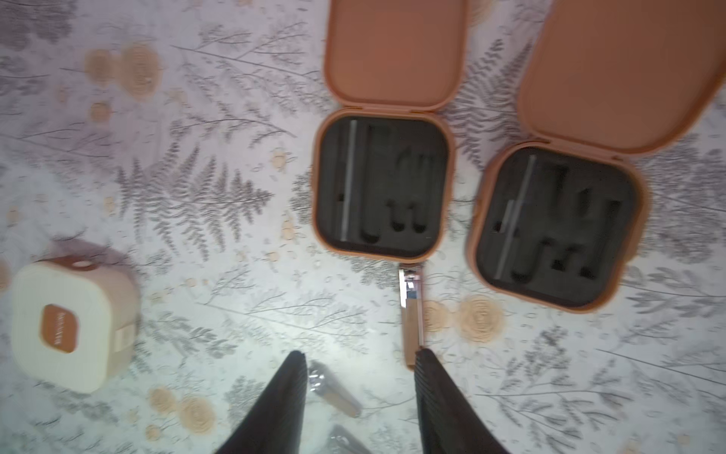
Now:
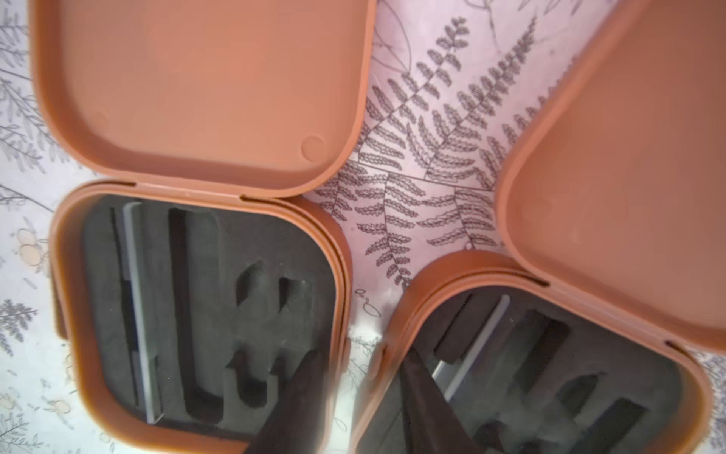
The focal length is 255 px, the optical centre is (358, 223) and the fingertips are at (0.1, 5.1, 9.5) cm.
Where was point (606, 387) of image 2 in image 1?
[595, 194]
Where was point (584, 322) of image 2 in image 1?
[572, 159]
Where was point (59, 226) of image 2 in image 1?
[322, 131]
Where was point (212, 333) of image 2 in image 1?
[380, 188]
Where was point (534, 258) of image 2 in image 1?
[541, 132]
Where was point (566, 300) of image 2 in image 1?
[561, 146]
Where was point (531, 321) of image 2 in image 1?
[550, 173]
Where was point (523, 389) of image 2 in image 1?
[554, 207]
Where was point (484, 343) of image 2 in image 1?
[528, 184]
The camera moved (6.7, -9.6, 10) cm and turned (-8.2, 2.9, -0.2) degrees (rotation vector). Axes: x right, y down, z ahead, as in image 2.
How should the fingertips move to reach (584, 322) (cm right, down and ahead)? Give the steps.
In image 1: (572, 159)
Lens distortion: small, but non-square pixels can throw off triangulation
Depth ~ 8.3 cm
Right of the camera ~ 7.4 cm
Down from the camera ~ 3.0 cm
Offset = (right, down, depth) - fingertips = (7.4, 3.0, 8.3) - (0.1, 5.1, 9.5) = (7.3, -2.1, -1.2) cm
Between the fingers? no
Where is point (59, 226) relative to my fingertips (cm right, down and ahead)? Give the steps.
In image 1: (322, 131)
Lens distortion: small
Corrected for the turn = (322, 131) rotated by (8.2, -2.9, 0.2) degrees = (306, 86)
Shift in x = 306 - 59 = 247 px
Pixels from centre = 306 - 358 = -52 px
Depth = (focal length * move right - pixels from centre * move ahead) / shift = (255 * 6.7 - (-52) * 10) / 247 = (1708.5 - (-520)) / 247 = 2228.5 / 247 = 9.0 cm
Right of the camera = (x - centre x) * depth / focal length = (59 - 358) * 9.0 / 255 = -10.6 cm
Down from the camera = (y - centre y) * depth / focal length = (226 - 223) * 9.0 / 255 = 0.1 cm
Offset = (right, down, depth) - fingertips = (-10.6, 0.1, 9.0) - (0.1, 5.1, 9.5) = (-10.7, -5.0, -0.5) cm
Between the fingers? no
